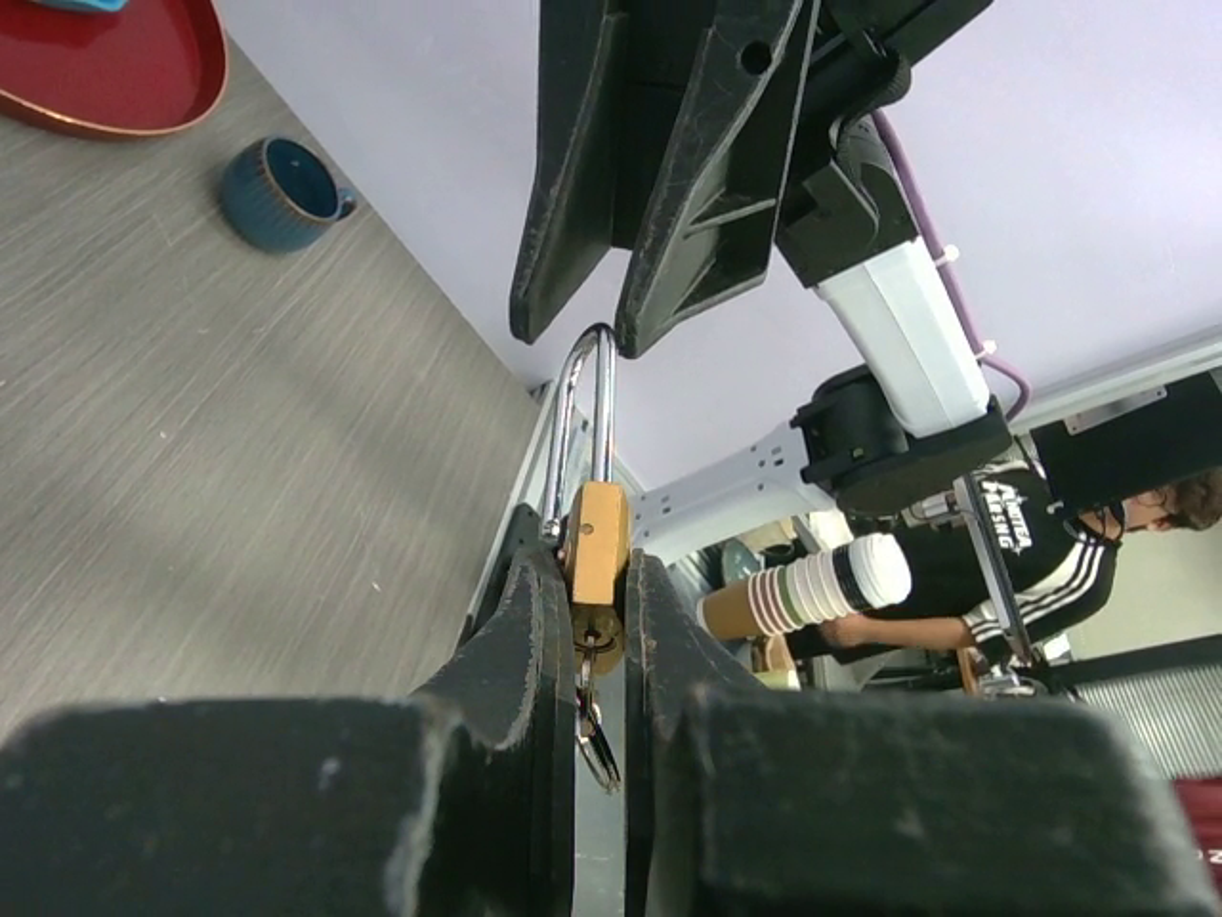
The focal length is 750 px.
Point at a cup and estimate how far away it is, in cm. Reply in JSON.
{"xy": [281, 199], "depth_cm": 58.5}
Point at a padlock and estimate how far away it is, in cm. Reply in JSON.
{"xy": [596, 533], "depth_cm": 12.9}
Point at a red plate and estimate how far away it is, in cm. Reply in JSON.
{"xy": [142, 71], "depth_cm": 58.2}
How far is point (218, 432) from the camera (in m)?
0.54
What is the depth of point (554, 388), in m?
0.96
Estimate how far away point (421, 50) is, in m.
0.71
